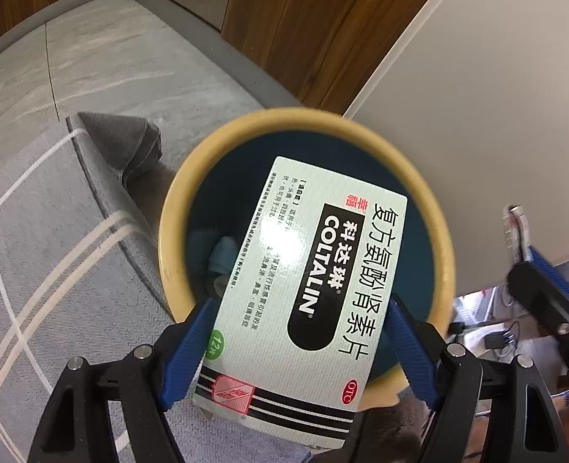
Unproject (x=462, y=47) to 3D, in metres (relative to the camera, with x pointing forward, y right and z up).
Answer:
(0.149, 0.159, 0.171)

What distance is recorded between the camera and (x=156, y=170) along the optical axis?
1.467 ft

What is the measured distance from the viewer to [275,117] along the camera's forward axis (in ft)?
0.720

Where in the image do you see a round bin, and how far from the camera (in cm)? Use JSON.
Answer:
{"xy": [176, 227], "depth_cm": 15.7}

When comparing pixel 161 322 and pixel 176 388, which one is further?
pixel 161 322

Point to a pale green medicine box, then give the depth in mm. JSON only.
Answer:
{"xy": [304, 291], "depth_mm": 108}

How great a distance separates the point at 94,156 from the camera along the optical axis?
0.187 m

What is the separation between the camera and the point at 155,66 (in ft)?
1.783

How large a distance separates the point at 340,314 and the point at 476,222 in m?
0.250

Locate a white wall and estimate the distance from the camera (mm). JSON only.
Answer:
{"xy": [493, 105], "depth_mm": 162}

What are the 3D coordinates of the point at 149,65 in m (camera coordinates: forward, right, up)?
(0.540, -0.382, 0.458)

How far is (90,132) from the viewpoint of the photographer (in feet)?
0.700

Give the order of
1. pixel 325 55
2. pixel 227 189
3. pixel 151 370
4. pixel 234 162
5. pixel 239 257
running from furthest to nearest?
pixel 325 55, pixel 227 189, pixel 234 162, pixel 239 257, pixel 151 370

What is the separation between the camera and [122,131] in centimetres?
26.8

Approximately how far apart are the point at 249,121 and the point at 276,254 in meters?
0.142

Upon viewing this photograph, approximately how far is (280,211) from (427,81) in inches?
8.54

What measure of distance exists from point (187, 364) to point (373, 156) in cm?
25.3

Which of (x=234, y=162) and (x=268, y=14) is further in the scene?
(x=268, y=14)

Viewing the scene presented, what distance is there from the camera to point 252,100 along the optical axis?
580 millimetres

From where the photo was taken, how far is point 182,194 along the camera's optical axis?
0.546ft
